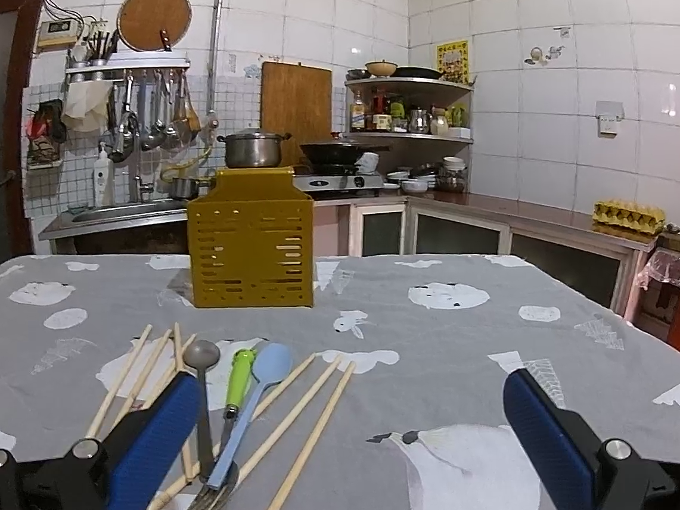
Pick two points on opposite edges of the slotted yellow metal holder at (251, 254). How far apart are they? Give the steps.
Real span ≈ 15.0 cm
Edge pixels: (189, 238), (312, 236)
Apparent span = √((312 - 189)² + (238 - 236)²) = 123 px
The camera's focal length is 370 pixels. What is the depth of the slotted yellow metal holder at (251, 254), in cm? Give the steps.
Depth = focal length · real span / apparent span = 370 · 15.0 / 123 = 45.1 cm
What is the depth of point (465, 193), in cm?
201.6
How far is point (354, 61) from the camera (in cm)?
203.4
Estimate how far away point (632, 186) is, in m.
1.31
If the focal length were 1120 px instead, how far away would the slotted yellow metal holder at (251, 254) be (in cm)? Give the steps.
Depth = focal length · real span / apparent span = 1120 · 15.0 / 123 = 136.6 cm
